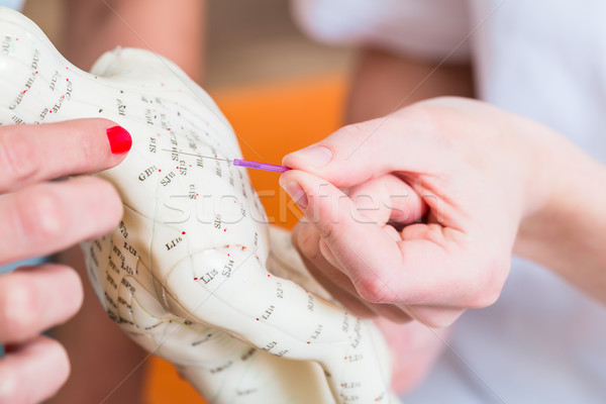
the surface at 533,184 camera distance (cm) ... 36
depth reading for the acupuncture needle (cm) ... 31
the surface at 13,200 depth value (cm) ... 26
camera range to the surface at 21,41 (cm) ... 28
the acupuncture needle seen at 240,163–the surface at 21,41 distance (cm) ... 8
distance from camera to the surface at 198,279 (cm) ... 29
